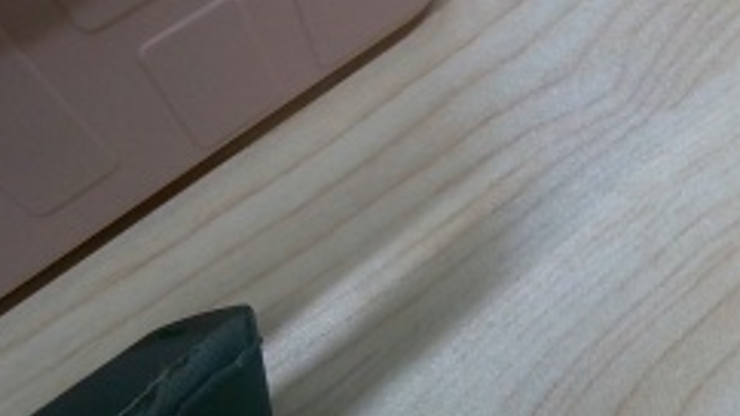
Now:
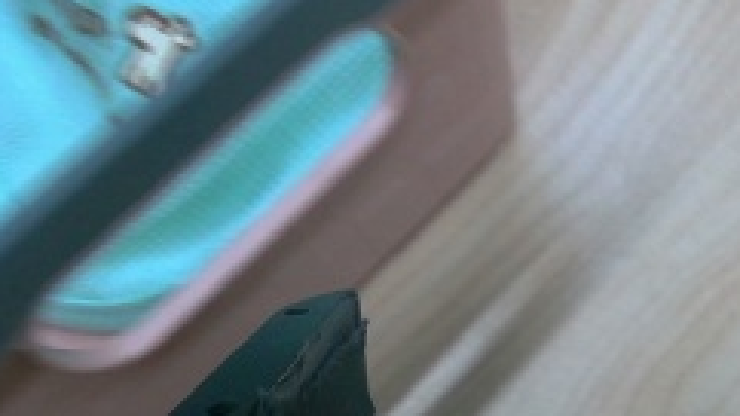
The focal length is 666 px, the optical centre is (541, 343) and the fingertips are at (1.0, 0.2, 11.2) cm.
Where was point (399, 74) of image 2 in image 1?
out of view
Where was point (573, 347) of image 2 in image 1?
[513, 325]
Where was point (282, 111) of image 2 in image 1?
out of view
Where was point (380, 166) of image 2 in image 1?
out of view
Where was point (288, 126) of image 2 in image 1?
out of view
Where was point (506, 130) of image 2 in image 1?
out of view
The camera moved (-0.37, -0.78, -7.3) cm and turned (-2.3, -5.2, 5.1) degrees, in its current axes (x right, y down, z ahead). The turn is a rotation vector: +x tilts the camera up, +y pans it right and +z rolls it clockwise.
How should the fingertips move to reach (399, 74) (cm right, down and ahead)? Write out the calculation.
In image 1: out of view, so can't triangulate
Depth ~ 14.1 cm
Right of the camera = (x - centre x) * depth / focal length = (399 - 541) * 14.1 / 666 = -3.0 cm
Down from the camera = (y - centre y) * depth / focal length = (74 - 343) * 14.1 / 666 = -5.7 cm
From the fingertips = (right, down, depth) - fingertips = (-3.0, -5.7, 14.1) - (1.0, 0.2, 11.2) = (-4.0, -5.9, 2.9) cm
Between the fingers? no
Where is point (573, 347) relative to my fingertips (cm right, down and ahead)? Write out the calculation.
In image 1: (513, 325)
Lens distortion: small
Without the rotation = (513, 325) rotated by (2.3, 5.2, -5.1) degrees = (571, 298)
Parallax in y = 298 - 347 = -49 px
Pixels from centre = 298 - 343 = -45 px
Depth = (focal length * move down - pixels from centre * move ahead) / parallax = (666 * (-0.78) - (-45) * (-7.3)) / (-49) = (-519.48 - 328.5) / (-49) = -847.98 / (-49) = 17.3 cm
Right of the camera = (x - centre x) * depth / focal length = (573 - 541) * 17.3 / 666 = 0.8 cm
Down from the camera = (y - centre y) * depth / focal length = (347 - 343) * 17.3 / 666 = 0.1 cm
From the fingertips = (right, down, depth) - fingertips = (0.8, 0.1, 17.3) - (1.0, 0.2, 11.2) = (-0.2, -0.1, 6.1) cm
Between the fingers? no
